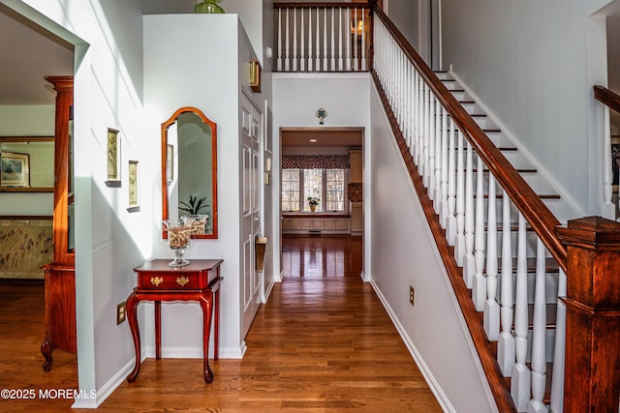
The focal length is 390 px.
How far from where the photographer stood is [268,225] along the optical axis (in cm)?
491

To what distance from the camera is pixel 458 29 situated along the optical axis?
4.64m

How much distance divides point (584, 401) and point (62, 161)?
120 inches

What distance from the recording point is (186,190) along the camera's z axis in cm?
292

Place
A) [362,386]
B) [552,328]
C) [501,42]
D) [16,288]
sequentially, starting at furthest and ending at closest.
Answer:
1. [16,288]
2. [501,42]
3. [362,386]
4. [552,328]

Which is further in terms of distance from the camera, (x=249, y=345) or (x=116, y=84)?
(x=249, y=345)

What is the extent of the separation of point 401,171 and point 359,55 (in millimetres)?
4617

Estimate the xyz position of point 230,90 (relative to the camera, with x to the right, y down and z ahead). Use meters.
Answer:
(-0.60, -0.87, 2.88)

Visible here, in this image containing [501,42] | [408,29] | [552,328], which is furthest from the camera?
[408,29]

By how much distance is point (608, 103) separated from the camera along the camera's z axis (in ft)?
7.75

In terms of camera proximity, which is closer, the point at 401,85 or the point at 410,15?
the point at 401,85

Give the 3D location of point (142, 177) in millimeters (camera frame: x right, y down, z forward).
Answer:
(-1231, -214, 2846)

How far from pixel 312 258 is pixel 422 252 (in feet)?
14.8

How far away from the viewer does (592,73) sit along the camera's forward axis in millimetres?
2490

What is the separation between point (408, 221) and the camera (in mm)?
3059

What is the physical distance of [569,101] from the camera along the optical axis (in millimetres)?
2688

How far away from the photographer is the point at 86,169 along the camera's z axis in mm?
2223

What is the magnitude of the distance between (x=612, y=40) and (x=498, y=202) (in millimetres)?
1517

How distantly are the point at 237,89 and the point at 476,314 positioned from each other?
221 centimetres

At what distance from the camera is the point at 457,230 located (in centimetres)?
209

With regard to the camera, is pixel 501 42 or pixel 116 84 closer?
pixel 116 84

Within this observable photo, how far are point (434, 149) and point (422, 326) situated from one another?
1206 millimetres

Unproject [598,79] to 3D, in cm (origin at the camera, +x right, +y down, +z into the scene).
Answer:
(185, -82, 249)
